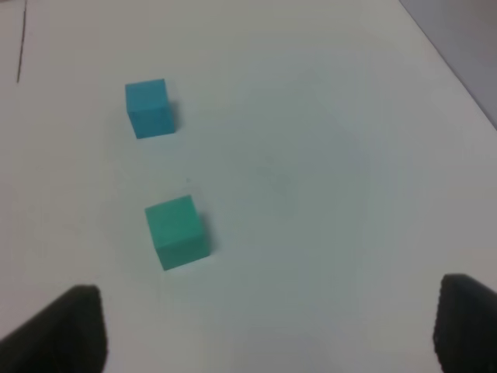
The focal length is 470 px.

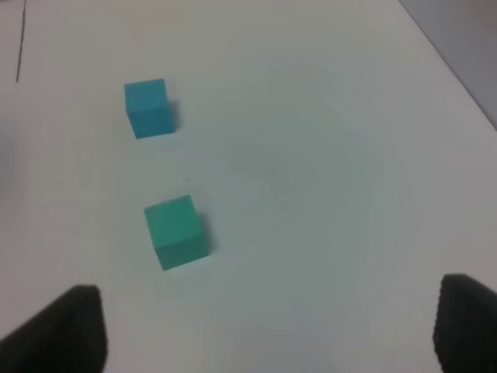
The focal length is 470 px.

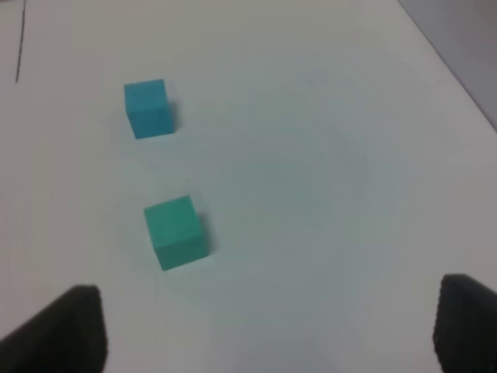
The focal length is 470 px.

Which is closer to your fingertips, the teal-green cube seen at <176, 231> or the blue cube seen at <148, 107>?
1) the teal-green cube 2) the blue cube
1)
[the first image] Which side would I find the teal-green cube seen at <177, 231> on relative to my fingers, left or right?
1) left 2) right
1)
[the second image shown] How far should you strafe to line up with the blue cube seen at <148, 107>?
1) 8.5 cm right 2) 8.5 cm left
2)
